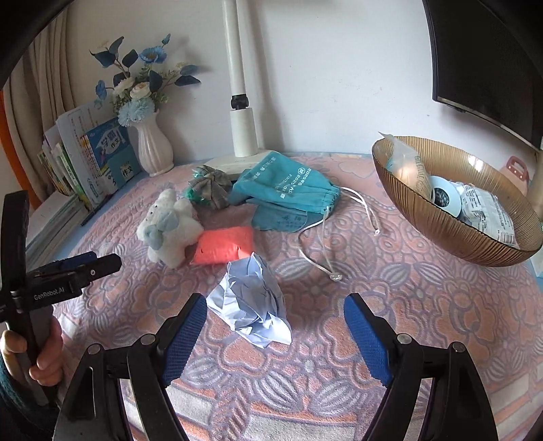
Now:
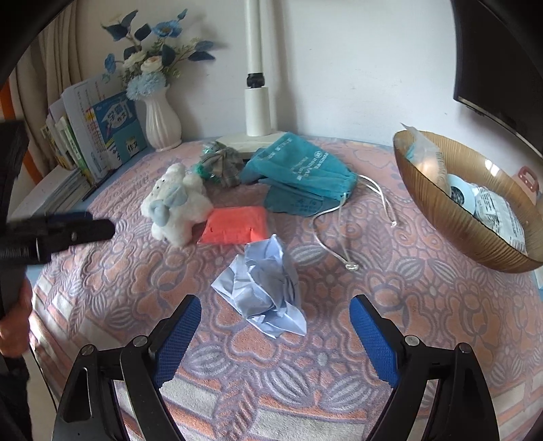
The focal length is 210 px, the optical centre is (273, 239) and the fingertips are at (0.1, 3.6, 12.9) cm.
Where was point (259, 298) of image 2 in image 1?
[244, 312]
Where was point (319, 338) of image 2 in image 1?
[306, 346]
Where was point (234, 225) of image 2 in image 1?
[223, 245]
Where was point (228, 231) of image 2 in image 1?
[218, 251]
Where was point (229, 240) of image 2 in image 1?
[218, 259]
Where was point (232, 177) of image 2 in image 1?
[221, 199]
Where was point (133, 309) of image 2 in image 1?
[134, 327]
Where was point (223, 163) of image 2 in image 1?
[212, 186]
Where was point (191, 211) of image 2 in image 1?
[183, 234]
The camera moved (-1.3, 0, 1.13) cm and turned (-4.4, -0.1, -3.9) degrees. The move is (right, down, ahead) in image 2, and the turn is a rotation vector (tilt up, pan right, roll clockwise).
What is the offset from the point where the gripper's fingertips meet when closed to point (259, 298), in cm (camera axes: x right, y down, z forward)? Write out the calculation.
In image 1: (244, 312)
Lens distortion: small
Without the rotation = (244, 312) rotated by (4.4, 0.1, 3.9) degrees = (241, 292)
Disparity in x = 241 - 259 = -18 px
Pixels from centre = 241 - 273 = -32 px
Depth = (focal length · move right - pixels from centre · move ahead) / disparity = (210 · (-1.3) - (-32) · 1.13) / (-18) = (-273 - (-36.16)) / (-18) = -236.84 / (-18) = 13.2 cm
Right of the camera = (x - centre x) · depth / focal length = (259 - 273) · 13.2 / 210 = -0.9 cm
Down from the camera = (y - centre y) · depth / focal length = (298 - 239) · 13.2 / 210 = 3.7 cm
From the fingertips = (right, down, depth) - fingertips = (-0.9, 3.7, 13.2) - (0.1, 3.6, 12.9) = (-1.0, 0.1, 0.3) cm
If I closed now, would that point be between the fingertips? yes
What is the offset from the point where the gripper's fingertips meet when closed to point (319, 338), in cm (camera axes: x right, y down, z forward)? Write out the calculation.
In image 1: (306, 346)
Lens distortion: too large to triangulate
Depth ≈ 13.2 cm
Right of the camera ≈ 3.2 cm
Down from the camera ≈ 6.8 cm
From the fingertips = (right, down, depth) - fingertips = (3.2, 6.8, 13.2) - (0.1, 3.6, 12.9) = (3.1, 3.2, 0.3) cm
If I closed now, would that point be between the fingertips? no
